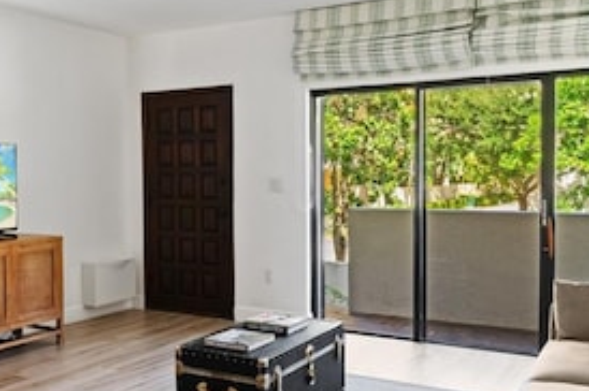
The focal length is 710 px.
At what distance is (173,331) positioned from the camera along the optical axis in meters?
5.43

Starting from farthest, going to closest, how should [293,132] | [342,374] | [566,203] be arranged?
1. [293,132]
2. [566,203]
3. [342,374]

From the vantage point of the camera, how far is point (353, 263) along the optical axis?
5.57m

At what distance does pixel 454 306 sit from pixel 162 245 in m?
2.66

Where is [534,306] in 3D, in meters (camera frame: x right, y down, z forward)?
(1.63, 0.76, 4.91)

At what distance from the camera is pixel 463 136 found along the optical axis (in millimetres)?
5123

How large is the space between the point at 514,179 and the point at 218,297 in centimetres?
264

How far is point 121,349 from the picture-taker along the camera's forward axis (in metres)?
4.84

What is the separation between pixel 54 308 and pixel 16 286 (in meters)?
0.38

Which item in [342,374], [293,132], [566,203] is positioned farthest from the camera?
[293,132]

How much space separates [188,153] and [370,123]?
169 centimetres

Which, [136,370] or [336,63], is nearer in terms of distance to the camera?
[136,370]

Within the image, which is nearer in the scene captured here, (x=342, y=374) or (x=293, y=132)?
(x=342, y=374)

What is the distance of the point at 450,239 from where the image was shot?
5157 mm

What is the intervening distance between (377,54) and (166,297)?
112 inches

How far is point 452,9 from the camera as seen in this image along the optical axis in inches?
194

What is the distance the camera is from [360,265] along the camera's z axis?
554cm

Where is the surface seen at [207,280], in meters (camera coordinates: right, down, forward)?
(-0.77, 0.75, 6.11)

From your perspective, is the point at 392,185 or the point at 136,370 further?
the point at 392,185

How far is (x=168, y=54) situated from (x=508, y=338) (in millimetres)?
3645

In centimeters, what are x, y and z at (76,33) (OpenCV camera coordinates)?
(-184, -135, 586)

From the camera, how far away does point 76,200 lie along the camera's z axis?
583 cm

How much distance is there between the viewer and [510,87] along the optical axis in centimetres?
495
